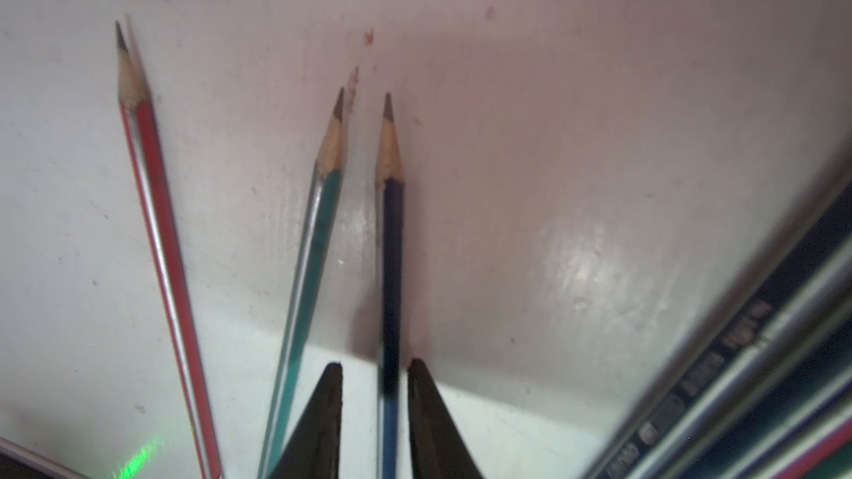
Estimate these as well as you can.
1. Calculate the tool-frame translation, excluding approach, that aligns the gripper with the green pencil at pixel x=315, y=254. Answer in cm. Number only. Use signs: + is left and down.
+1.9, -3.0
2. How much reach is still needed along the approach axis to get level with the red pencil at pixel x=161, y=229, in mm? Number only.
27
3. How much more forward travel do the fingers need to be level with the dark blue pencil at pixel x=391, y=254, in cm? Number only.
0.9
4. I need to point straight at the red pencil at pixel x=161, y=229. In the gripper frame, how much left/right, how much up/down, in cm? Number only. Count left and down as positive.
+7.1, -3.0
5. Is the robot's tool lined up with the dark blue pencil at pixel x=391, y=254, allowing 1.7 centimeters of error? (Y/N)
N
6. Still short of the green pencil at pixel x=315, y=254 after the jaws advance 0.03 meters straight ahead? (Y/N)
N
